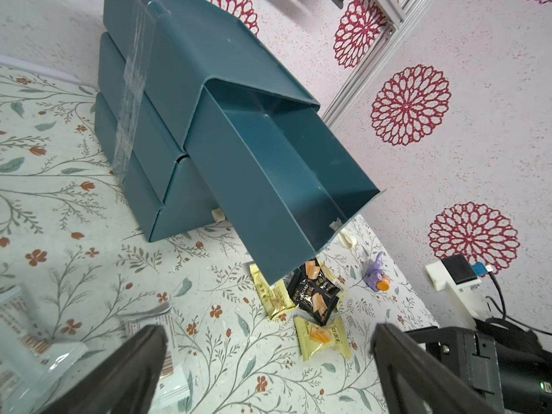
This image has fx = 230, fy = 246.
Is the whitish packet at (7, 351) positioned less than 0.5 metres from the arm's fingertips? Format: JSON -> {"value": true}
